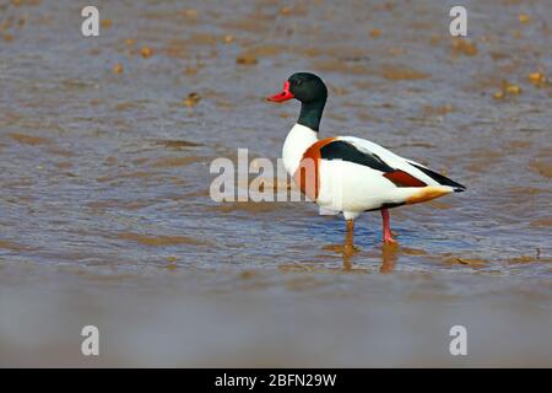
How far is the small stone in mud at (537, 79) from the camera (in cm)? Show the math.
Endpoints: (528, 78), (546, 78)
Actual span ~ 18.9 cm
Span in the image = 546 - 528 = 18 px
Focal length ~ 1240 px
Distance = focal length * actual span / span in the image = 1240 * 18.9 / 18 = 1302.0 cm
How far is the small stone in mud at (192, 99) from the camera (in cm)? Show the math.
Endpoints: (186, 105), (198, 93)
Actual span ~ 17.4 cm
Span in the image = sqrt((198 - 186)**2 + (105 - 93)**2) = 17 px
Distance = focal length * actual span / span in the image = 1240 * 17.4 / 17 = 1269.2 cm
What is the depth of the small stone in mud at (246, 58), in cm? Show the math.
Endpoints: (235, 59), (257, 59)
Actual span ~ 24.5 cm
Span in the image = 257 - 235 = 22 px
Distance = focal length * actual span / span in the image = 1240 * 24.5 / 22 = 1380.9 cm
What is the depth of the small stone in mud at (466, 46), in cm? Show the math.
Endpoints: (452, 43), (477, 49)
Actual span ~ 30.1 cm
Span in the image = sqrt((477 - 452)**2 + (49 - 43)**2) = 26 px
Distance = focal length * actual span / span in the image = 1240 * 30.1 / 26 = 1435.5 cm
